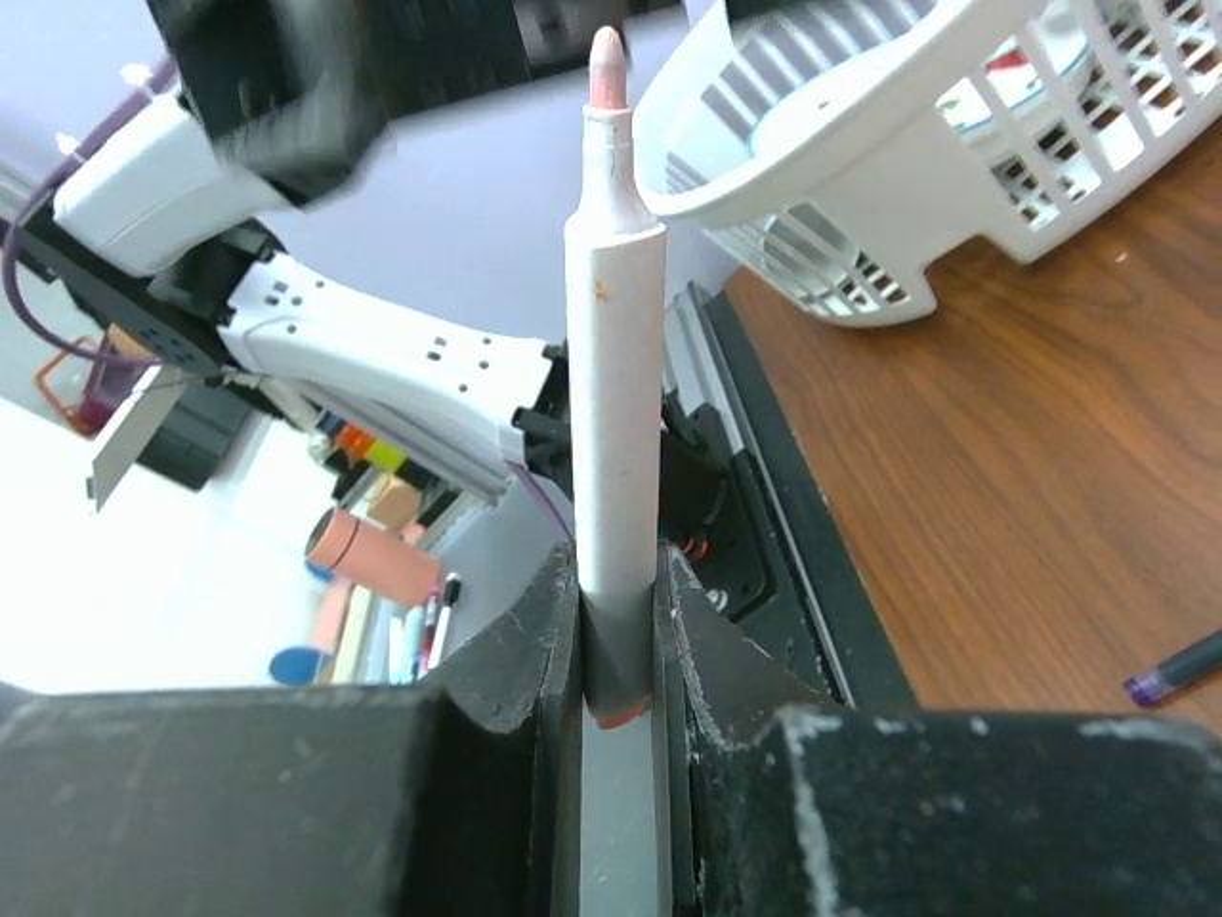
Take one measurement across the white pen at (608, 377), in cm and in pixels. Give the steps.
True span ≈ 1.2 cm
Endpoints: (569, 377), (661, 377)
Apparent span = 661 − 569 = 92 px
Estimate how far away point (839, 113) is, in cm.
32.7
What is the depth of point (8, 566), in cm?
229.0
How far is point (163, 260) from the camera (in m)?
0.394
